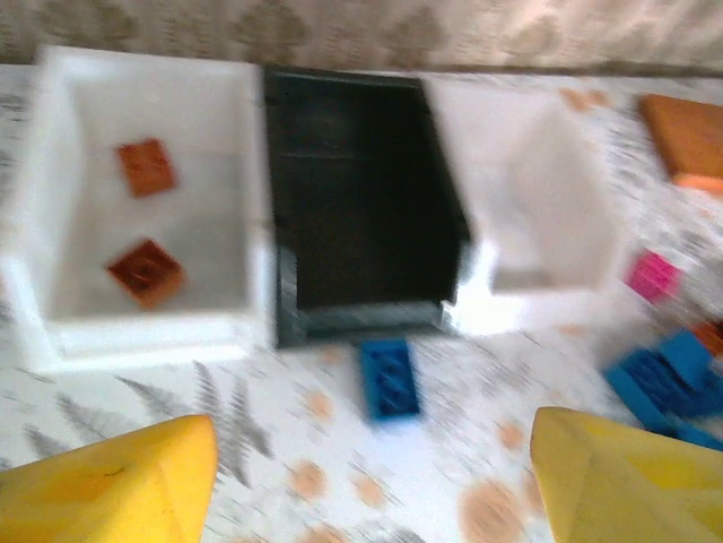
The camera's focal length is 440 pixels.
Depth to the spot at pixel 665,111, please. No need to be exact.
50 centimetres
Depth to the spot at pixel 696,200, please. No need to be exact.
46 centimetres
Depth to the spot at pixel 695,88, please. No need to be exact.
57 centimetres
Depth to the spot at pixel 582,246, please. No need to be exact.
33 centimetres
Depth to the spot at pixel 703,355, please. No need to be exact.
32 centimetres
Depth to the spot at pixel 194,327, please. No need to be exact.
24 centimetres
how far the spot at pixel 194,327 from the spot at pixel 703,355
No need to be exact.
36 centimetres
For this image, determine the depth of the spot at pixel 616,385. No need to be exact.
32 centimetres
